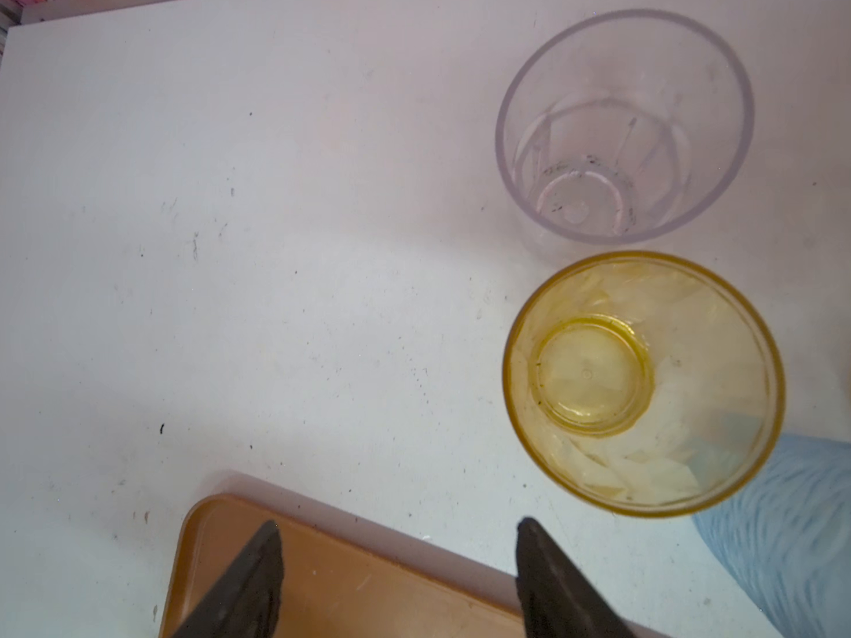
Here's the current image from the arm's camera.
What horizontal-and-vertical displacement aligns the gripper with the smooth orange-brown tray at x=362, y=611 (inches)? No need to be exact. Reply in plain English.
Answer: Go 1 in to the left and 7 in down.
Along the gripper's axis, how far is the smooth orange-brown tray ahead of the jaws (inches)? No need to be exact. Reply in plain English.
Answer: Approx. 3 in.
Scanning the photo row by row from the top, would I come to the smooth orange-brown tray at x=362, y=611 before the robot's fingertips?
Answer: No.
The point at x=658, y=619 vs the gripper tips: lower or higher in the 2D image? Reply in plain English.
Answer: The point at x=658, y=619 is lower in the 2D image.
